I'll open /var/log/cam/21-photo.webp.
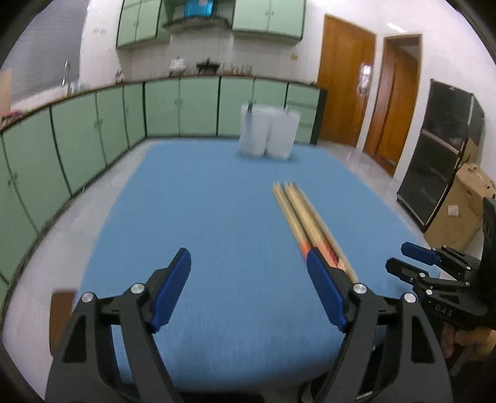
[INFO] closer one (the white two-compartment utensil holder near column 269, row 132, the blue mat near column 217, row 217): blue mat
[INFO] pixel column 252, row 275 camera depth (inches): 8.3
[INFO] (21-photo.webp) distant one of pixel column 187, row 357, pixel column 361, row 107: pixel column 361, row 107
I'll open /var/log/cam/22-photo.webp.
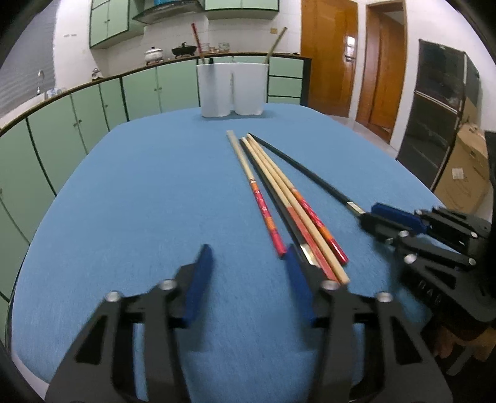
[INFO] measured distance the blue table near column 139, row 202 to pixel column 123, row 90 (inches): 92.3
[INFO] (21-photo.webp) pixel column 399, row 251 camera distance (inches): 9.9
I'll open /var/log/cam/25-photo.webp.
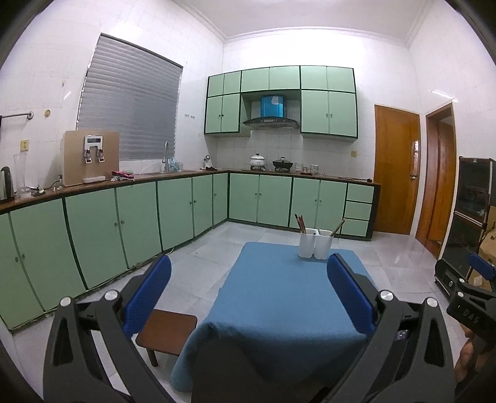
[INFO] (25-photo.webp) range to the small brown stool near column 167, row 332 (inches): 25.1
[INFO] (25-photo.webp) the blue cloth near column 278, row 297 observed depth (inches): 22.2
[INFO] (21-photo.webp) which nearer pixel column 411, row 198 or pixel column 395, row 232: pixel column 395, row 232
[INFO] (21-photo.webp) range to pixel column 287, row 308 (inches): 6.9
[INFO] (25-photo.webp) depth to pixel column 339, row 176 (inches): 101.6
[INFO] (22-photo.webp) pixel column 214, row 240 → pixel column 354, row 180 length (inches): 6.7
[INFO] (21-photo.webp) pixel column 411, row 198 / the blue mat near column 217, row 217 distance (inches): 68.9
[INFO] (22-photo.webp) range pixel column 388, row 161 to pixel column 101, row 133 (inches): 82.2
